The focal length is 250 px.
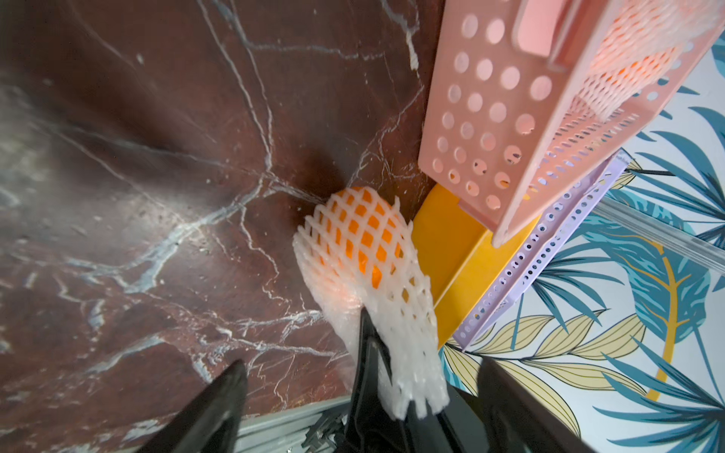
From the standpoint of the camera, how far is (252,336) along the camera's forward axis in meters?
0.194

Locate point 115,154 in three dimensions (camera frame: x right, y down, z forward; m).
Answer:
(-0.088, -0.024, 0.090)

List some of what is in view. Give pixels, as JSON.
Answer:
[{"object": "foam net", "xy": [408, 345]}]

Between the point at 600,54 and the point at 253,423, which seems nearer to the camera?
the point at 600,54

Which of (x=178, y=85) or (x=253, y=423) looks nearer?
(x=178, y=85)

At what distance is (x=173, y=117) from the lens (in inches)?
3.71

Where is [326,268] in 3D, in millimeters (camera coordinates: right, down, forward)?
(-18, 20, 130)

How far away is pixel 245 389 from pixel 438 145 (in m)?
0.163

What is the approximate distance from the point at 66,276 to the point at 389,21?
17.5 centimetres

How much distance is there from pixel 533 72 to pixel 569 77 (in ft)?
0.058

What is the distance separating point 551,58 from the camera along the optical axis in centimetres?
9.6

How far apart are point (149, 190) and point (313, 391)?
0.319 meters

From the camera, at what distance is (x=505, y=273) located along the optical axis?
361 mm

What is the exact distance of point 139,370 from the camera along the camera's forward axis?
146 mm

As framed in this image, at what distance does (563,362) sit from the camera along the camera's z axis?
0.619 m

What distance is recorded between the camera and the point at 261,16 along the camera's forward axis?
94 millimetres

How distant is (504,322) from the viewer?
703 mm

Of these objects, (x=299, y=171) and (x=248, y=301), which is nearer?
(x=299, y=171)
